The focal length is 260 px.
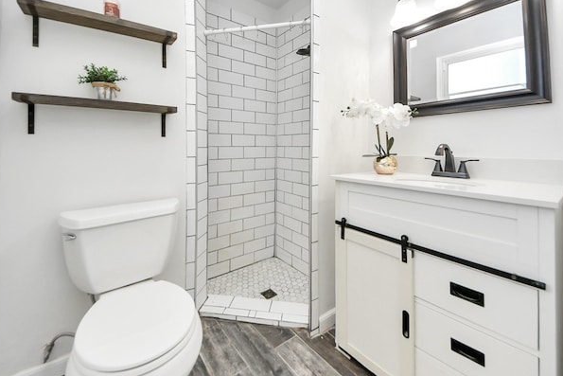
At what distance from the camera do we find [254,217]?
100 inches

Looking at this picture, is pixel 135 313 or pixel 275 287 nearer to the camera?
pixel 135 313

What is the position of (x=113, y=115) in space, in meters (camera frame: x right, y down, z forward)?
(-0.89, -0.38, 1.31)

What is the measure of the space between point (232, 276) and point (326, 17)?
2145 mm

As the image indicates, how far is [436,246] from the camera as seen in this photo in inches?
41.4

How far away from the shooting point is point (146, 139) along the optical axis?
4.65 feet

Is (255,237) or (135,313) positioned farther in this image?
(255,237)

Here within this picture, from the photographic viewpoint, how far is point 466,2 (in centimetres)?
139

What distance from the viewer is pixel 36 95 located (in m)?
1.04

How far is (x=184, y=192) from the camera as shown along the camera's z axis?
155 centimetres

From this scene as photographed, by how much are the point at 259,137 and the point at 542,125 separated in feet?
6.36

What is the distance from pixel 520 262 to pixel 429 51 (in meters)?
1.32

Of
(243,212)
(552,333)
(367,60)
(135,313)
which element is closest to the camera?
(552,333)

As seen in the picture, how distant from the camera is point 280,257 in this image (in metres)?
2.66

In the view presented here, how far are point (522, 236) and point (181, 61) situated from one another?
5.78 feet

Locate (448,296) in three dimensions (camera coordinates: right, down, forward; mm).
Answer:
(649, 423, 1020)

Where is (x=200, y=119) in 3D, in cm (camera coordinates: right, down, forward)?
(-56, -46, 171)

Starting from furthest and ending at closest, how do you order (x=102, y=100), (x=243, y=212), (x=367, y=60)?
(x=243, y=212)
(x=367, y=60)
(x=102, y=100)

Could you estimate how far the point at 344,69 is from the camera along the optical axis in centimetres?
176

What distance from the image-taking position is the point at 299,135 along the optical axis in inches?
92.3

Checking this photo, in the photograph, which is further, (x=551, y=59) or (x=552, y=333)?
(x=551, y=59)

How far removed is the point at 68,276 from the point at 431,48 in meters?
2.39

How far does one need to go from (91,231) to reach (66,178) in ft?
1.15
